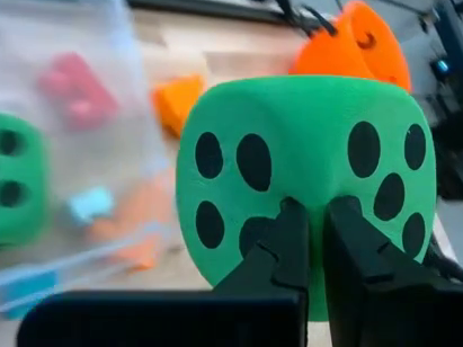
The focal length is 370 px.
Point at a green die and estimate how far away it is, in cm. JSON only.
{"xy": [309, 139], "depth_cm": 10.3}
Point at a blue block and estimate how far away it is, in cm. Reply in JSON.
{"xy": [38, 284], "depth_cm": 26.0}
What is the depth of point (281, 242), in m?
0.076
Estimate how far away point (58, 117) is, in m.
0.327
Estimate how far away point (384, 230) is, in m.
0.119
